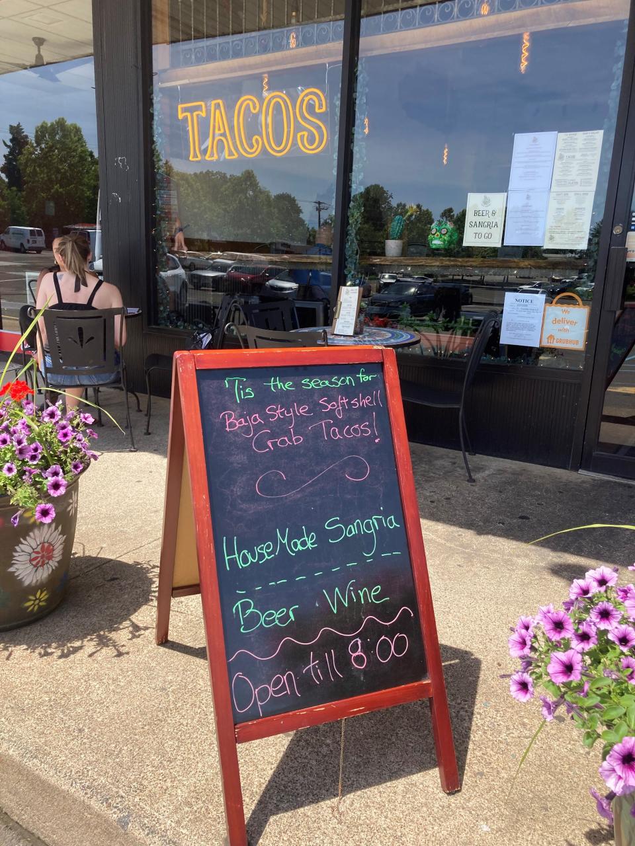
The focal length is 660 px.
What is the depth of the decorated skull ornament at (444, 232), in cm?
484.8
